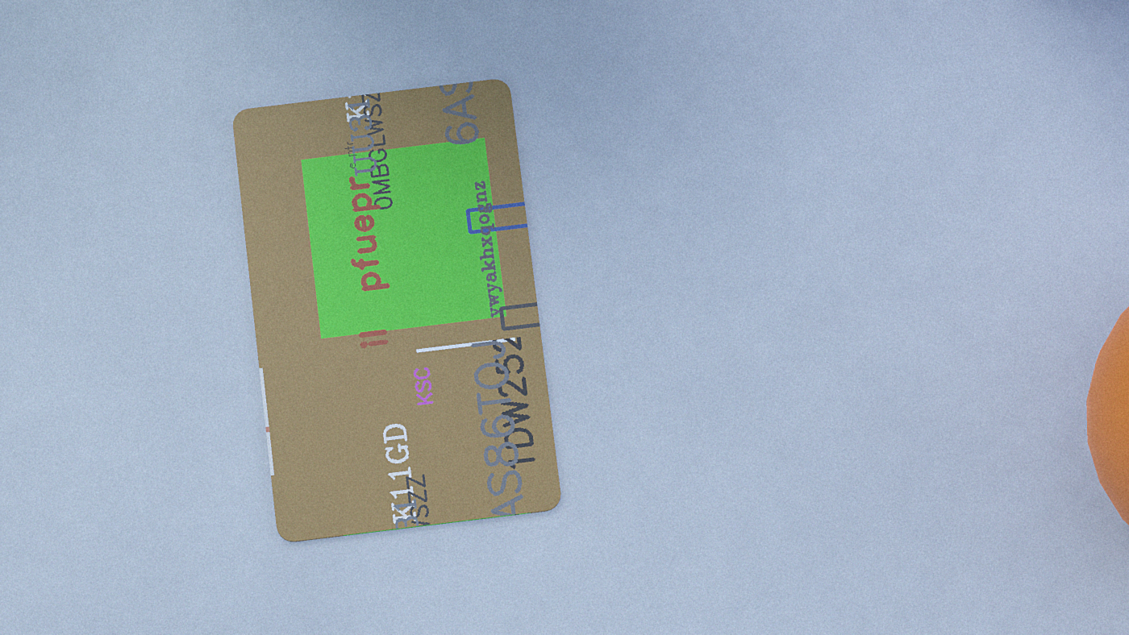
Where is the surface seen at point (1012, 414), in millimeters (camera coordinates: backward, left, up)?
(-884, -85, -18)

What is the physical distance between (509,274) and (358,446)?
0.145ft

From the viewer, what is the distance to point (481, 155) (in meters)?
0.898

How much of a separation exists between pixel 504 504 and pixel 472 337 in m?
0.033

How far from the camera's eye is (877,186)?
35.29 inches

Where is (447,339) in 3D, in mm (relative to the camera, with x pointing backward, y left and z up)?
(-889, 22, -4)

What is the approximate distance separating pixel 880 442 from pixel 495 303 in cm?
7.8

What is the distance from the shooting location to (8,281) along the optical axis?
894 mm

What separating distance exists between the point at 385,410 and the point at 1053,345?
0.418 ft

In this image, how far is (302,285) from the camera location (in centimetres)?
89.2

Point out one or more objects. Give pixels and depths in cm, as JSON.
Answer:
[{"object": "card", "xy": [395, 311], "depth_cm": 89.0}]

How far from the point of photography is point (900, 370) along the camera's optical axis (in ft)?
2.910

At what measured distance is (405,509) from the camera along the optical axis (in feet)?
2.888

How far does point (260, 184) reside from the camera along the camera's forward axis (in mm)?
897

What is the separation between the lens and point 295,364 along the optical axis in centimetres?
88.8
